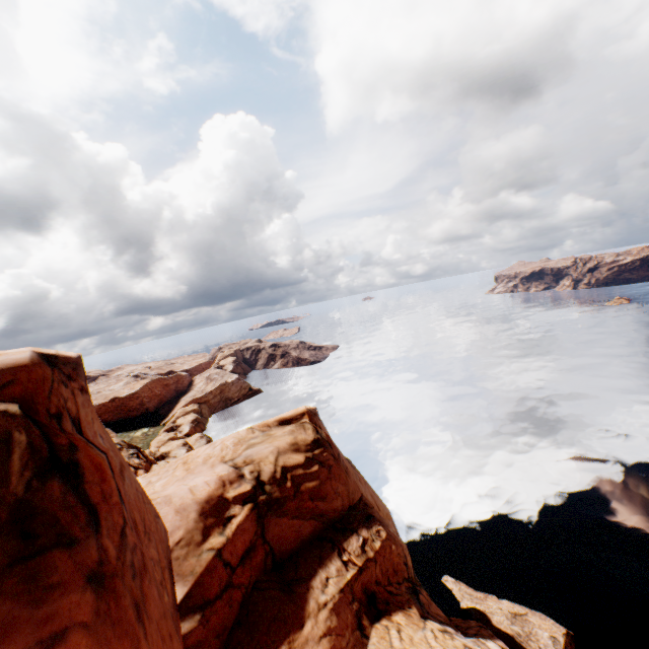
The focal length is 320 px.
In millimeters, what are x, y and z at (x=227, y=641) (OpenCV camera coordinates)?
(-3469, 11353, 11625)

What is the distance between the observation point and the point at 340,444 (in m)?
57.5

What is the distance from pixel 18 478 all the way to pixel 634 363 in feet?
295

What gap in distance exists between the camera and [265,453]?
19.2m

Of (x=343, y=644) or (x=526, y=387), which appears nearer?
(x=343, y=644)

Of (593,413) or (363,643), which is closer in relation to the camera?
(363,643)

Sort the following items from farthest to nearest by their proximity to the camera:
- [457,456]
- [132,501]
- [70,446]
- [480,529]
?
[457,456] → [480,529] → [132,501] → [70,446]

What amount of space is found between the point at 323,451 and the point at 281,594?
301 inches

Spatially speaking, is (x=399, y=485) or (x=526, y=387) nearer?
(x=399, y=485)

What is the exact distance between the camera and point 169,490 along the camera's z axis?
1647 cm

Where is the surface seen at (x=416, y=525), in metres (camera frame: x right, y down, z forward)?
(10.23, 22.45, 36.19)

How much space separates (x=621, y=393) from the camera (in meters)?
54.7

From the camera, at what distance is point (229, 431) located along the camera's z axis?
7362 centimetres

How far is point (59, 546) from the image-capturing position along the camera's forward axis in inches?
142

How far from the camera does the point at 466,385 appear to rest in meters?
71.2

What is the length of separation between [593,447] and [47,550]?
56.8 m

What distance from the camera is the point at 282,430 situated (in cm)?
2188

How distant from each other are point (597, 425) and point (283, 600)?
53810 mm

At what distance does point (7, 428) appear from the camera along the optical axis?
14.0 feet

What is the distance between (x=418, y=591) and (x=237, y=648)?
978 cm

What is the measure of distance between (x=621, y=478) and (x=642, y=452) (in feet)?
22.0

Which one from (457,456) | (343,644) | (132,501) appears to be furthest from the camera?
(457,456)

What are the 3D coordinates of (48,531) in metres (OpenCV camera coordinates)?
(-3.09, 2.32, 3.63)
